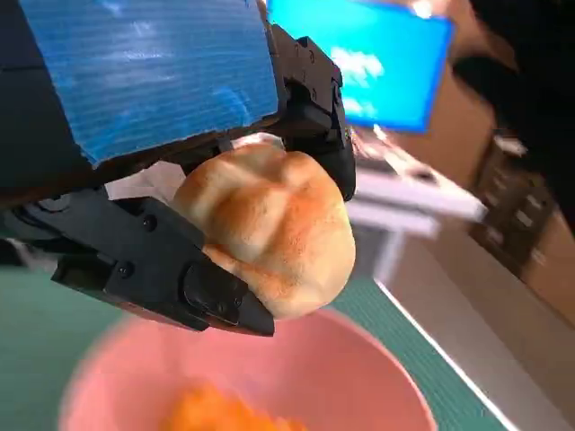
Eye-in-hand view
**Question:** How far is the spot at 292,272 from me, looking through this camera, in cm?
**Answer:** Approximately 12.5 centimetres.

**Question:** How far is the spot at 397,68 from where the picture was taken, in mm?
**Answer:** Roughly 1091 millimetres.

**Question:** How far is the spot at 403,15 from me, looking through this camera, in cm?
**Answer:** It's about 103.7 centimetres away.

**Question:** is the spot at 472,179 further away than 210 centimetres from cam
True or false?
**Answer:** true

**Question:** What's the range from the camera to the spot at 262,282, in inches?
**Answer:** 4.9 inches from the camera.

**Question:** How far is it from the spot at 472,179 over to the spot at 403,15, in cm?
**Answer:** approx 256.5 centimetres

